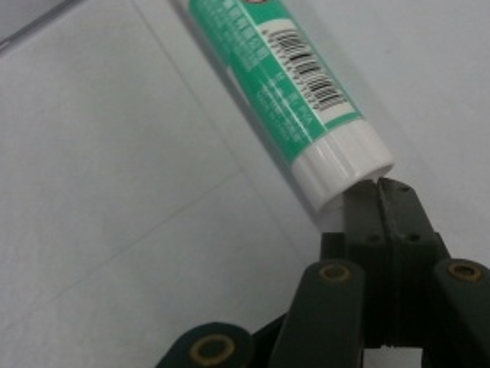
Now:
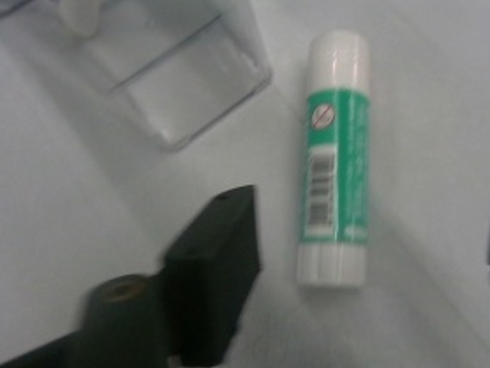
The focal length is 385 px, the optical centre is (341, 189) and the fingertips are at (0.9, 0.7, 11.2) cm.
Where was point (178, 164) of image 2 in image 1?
out of view
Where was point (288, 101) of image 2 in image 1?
[136, 1]
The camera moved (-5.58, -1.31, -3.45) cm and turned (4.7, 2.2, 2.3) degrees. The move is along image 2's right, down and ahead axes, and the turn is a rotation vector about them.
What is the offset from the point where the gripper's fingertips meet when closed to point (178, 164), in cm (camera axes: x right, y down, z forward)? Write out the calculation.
Same point in image 1: out of view, so can't triangulate
Depth ≈ 16.3 cm
Right of the camera = (x - centre x) × depth / focal length = (178 - 341) × 16.3 / 385 = -6.9 cm
Down from the camera = (y - centre y) × depth / focal length = (164 - 189) × 16.3 / 385 = -1.1 cm
Offset = (right, down, depth) - fingertips = (-6.9, -1.1, 16.3) - (0.9, 0.7, 11.2) = (-7.8, -1.8, 5.1) cm
Between the fingers? no
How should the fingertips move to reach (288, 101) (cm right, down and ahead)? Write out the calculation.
Same point in image 1: (136, 1)
Lens distortion: small
Without the rotation = (136, 1) rotated by (-4.7, -2.2, -2.3) degrees = (118, 44)
Shift in x = 118 - 288 = -170 px
Pixels from centre = 118 - 341 = -223 px
Depth = (focal length × move right - pixels from centre × move ahead) / shift = (385 × (-5.58) - (-223) × (-3.45)) / (-170) = (-2148.3 - 769.35) / (-170) = -2917.65 / (-170) = 17.2 cm
Right of the camera = (x - centre x) × depth / focal length = (288 - 341) × 17.2 / 385 = -2.4 cm
Down from the camera = (y - centre y) × depth / focal length = (101 - 189) × 17.2 / 385 = -3.9 cm
Offset = (right, down, depth) - fingertips = (-2.4, -3.9, 17.2) - (0.9, 0.7, 11.2) = (-3.3, -4.6, 6.0) cm
Between the fingers? no
